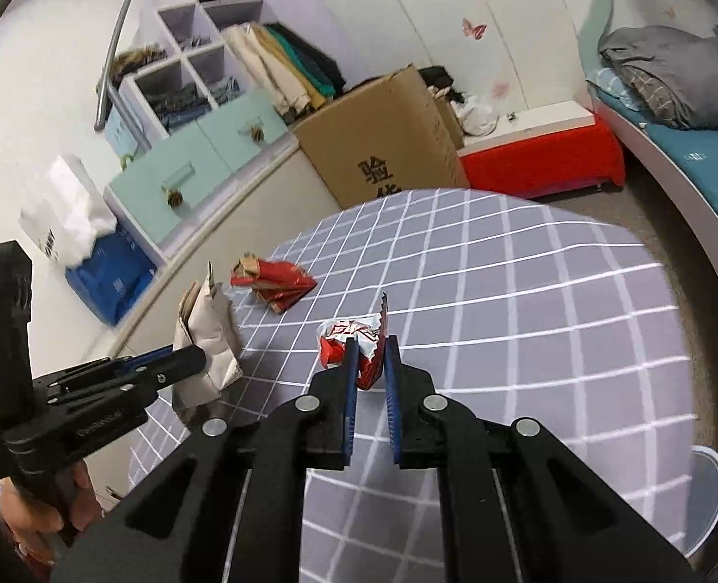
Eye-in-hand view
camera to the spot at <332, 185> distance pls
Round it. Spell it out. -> One hundred eleven centimetres
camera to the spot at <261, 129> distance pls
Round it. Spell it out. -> Ninety-seven centimetres
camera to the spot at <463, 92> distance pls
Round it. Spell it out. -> One hundred twenty-one centimetres
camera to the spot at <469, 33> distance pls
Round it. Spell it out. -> Ninety-six centimetres
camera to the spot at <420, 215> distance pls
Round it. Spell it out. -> Thirty-one centimetres
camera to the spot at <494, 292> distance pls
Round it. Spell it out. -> Nineteen centimetres
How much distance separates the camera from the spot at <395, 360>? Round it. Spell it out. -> Ten centimetres
